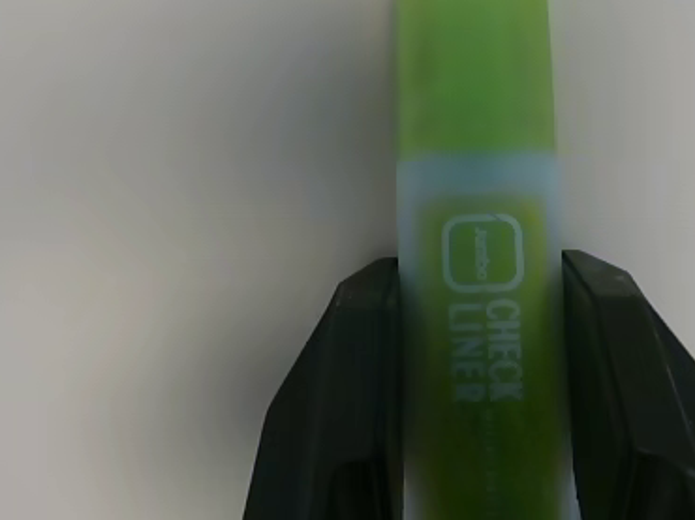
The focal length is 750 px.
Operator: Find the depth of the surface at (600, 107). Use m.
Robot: 0.121 m.
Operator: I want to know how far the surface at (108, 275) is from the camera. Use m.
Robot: 0.131 m.
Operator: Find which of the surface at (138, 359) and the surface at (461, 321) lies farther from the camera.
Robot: The surface at (138, 359).
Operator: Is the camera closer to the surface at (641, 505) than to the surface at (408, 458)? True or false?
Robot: True.
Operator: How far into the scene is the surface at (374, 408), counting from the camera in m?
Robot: 0.085 m.
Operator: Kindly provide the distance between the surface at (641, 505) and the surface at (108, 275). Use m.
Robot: 0.093 m.
